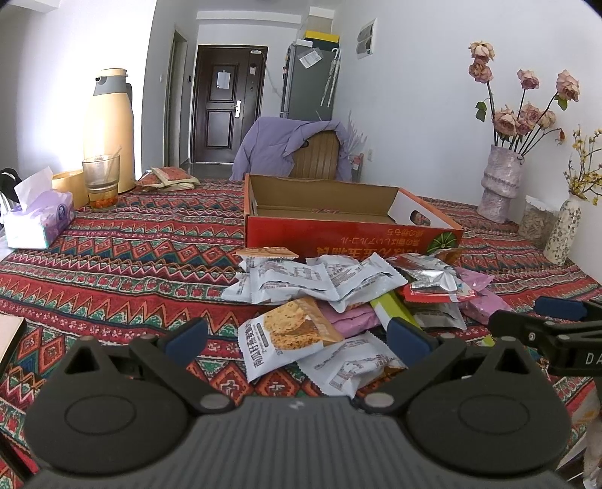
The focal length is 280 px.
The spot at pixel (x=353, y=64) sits 7.2 ft from the camera.
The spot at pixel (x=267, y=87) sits 13.4 ft from the camera.
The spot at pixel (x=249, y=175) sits 1.7 ft from the camera.
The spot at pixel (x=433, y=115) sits 3.9 ft from the camera.
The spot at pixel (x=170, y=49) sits 8.0 ft from the camera.
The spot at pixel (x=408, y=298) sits 0.8 ft from the camera.
